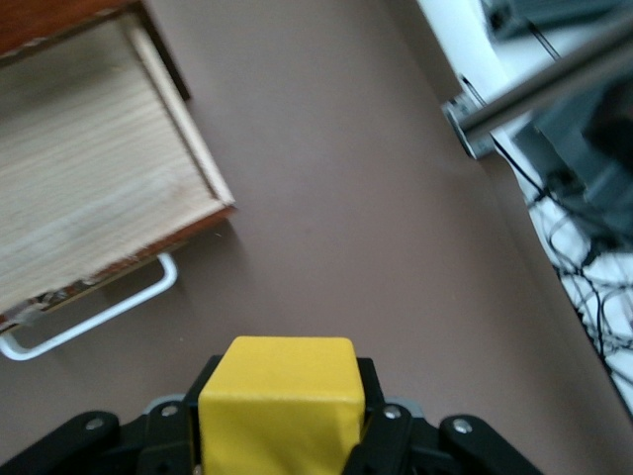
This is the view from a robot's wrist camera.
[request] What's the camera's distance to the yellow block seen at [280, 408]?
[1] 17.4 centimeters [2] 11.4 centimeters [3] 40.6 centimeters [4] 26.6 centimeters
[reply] 2
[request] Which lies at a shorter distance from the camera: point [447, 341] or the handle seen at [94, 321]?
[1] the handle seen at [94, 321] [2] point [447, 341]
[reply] 1
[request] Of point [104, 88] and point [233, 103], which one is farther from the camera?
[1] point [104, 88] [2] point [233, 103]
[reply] 2
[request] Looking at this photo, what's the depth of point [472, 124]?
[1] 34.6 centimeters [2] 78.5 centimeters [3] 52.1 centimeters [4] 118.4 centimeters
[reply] 3
